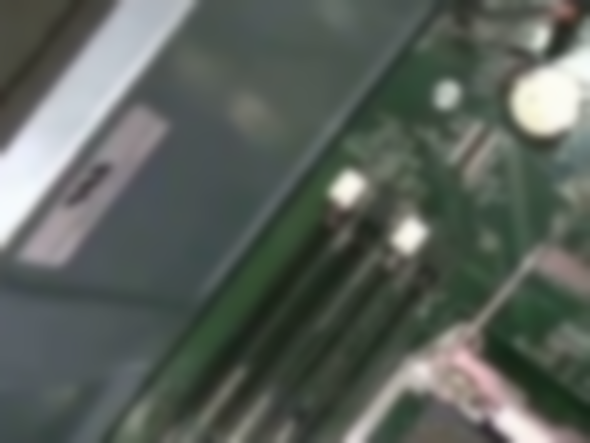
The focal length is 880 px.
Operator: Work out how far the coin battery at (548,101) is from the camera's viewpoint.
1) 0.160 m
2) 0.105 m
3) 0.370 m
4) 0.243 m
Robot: 4
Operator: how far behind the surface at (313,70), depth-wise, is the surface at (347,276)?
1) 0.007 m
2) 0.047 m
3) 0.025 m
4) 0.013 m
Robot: 2
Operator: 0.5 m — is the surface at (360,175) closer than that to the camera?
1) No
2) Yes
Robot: 2
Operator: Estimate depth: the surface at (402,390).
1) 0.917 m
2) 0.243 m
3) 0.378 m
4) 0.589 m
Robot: 2
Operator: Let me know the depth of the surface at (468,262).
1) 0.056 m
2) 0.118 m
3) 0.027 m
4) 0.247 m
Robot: 4
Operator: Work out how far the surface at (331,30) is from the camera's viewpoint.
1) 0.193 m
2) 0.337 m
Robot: 1
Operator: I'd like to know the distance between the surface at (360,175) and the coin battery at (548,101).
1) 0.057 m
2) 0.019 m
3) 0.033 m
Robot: 1
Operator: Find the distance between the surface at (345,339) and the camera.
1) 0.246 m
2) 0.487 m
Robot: 1
